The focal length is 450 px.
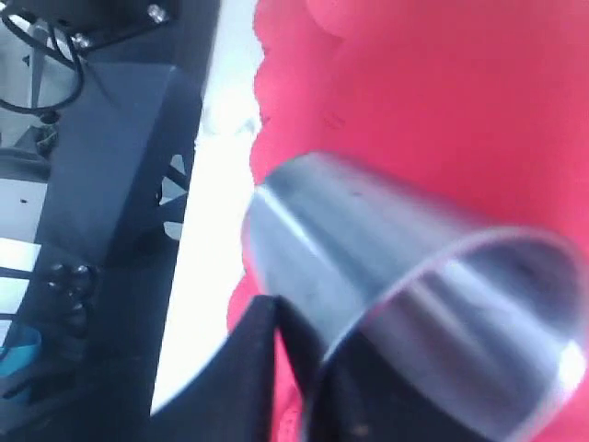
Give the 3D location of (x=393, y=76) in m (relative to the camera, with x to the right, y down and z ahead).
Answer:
(0.043, -0.053, 0.192)

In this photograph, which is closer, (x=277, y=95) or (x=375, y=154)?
(x=375, y=154)

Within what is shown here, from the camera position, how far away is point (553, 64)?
0.160m

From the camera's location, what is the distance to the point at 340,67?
0.679 feet

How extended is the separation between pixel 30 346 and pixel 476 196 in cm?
37.0

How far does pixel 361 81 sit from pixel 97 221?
10.02 inches

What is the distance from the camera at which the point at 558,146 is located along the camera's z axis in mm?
154

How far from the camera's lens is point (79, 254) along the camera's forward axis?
0.392 metres

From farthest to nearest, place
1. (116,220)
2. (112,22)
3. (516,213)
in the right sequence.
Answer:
(116,220), (112,22), (516,213)

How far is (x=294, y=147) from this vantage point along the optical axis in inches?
8.32

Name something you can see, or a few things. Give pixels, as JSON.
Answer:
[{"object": "steel cup", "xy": [386, 250]}]

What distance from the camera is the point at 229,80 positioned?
0.842 feet

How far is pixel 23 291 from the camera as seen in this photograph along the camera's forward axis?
0.401 metres

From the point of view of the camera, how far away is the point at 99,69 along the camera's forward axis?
0.968ft

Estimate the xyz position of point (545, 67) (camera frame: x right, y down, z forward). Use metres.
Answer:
(0.089, -0.048, 0.162)

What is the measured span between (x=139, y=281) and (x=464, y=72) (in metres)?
0.324

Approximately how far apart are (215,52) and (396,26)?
4.62 inches

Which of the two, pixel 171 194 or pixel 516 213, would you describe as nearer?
pixel 516 213
